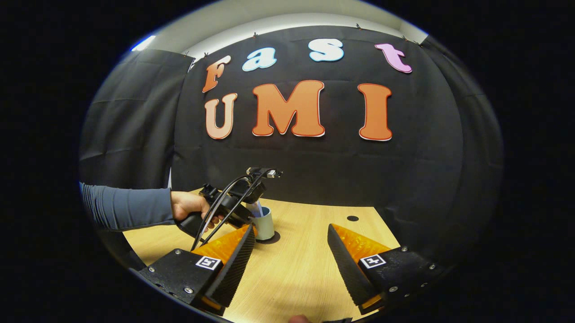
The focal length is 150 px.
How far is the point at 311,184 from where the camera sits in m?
0.670

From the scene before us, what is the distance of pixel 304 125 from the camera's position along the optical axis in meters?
0.607

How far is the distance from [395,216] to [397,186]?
19.5 cm

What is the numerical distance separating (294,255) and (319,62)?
888mm

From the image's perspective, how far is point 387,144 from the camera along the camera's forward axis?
0.503 meters

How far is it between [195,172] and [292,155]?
735 millimetres

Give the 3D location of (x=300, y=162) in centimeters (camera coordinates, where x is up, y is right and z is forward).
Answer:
(1.6, 5.4, 66.1)

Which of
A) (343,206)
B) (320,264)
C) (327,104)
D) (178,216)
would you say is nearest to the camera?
(178,216)

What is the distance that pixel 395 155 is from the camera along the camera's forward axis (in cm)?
50.0

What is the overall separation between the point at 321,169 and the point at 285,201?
0.897 feet

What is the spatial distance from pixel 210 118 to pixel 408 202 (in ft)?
4.153

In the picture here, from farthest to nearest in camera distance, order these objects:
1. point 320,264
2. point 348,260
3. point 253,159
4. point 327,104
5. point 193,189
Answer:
point 193,189 → point 253,159 → point 327,104 → point 320,264 → point 348,260

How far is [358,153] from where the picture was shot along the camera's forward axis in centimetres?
56.1

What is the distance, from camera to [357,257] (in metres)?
0.075

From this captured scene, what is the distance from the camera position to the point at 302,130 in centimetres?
61.6

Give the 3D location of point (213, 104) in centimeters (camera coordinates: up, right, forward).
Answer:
(45.0, -49.0, 75.6)

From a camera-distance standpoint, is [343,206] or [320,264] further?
[343,206]

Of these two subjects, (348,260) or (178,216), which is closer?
(348,260)

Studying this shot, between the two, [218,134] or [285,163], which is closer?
[285,163]

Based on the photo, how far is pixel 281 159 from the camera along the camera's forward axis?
0.688m

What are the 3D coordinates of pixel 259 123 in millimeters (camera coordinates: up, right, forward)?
(237, -145, 676)

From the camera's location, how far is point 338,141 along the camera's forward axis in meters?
0.578

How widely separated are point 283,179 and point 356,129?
43.1 centimetres
